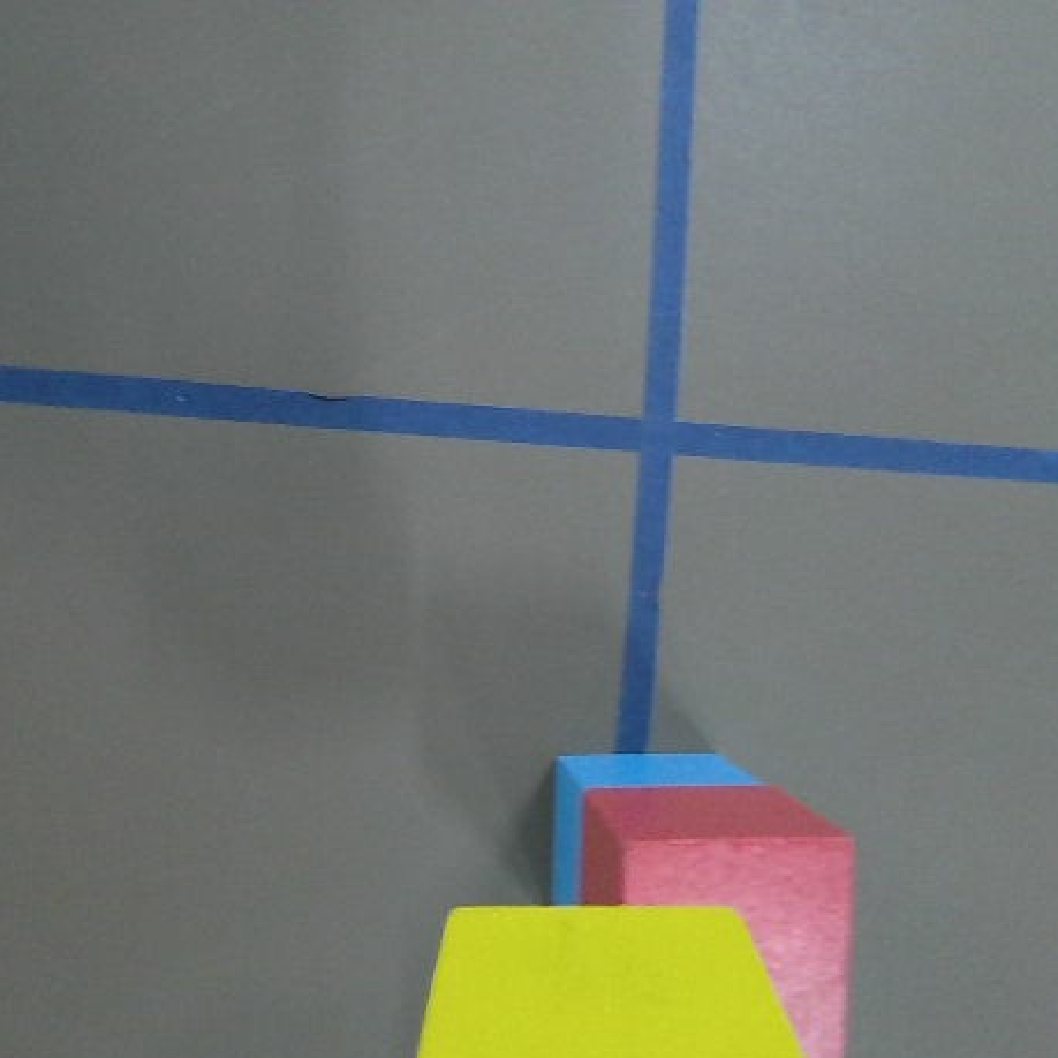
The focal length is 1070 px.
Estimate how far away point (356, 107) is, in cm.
30.5
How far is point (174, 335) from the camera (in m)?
0.301
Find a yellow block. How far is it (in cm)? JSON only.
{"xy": [558, 1003], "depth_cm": 15.4}
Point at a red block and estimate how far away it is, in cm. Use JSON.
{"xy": [752, 851], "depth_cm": 22.7}
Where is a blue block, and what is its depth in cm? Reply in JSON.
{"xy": [609, 771], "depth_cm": 29.7}
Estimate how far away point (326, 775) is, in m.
0.308
